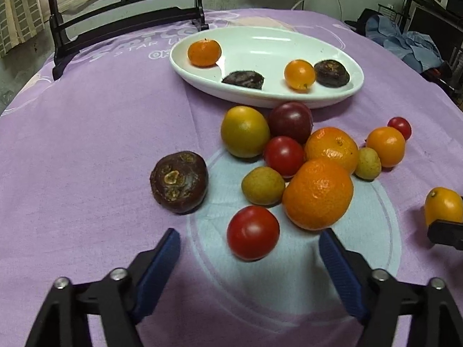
Q: If x were measured rightward from the left edge, which of the purple cloth at pixel 71,160 and the image centre would have the higher x, the object or the centre?
A: the centre
Q: Relative to the purple cloth at pixel 71,160, is the camera's pointing error a leftward one?
A: no
Q: A guess about which side of the red tomato at pixel 253,232 the dark brown fruit at pixel 180,182 is on turned out correct. Which side was guessed, left or right?
A: left
Q: After rotating the image 360 degrees, does the dark brown fruit at pixel 180,182 appear to the left of the red tomato at pixel 253,232?
A: yes
